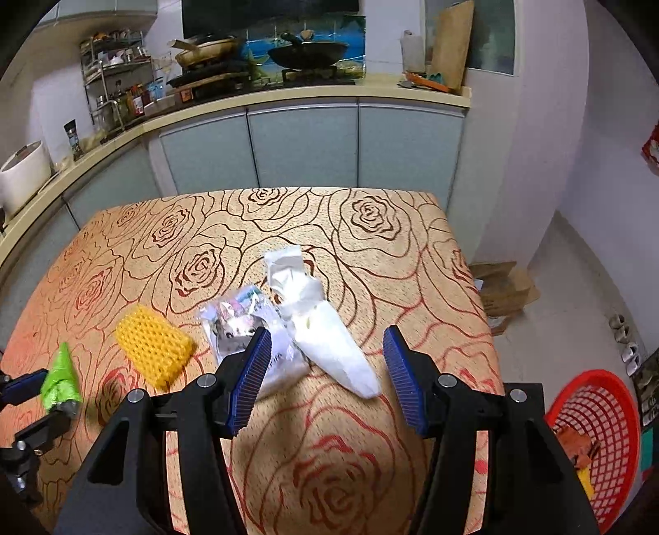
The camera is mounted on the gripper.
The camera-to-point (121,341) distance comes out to 15.2 cm.
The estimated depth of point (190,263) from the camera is 23.4 cm.
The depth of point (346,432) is 12.6 cm.
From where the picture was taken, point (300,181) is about 87.4 cm away.
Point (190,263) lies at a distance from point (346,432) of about 21.3 cm.
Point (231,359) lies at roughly 9.1 cm from the camera.
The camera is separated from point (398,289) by 20.1 cm.
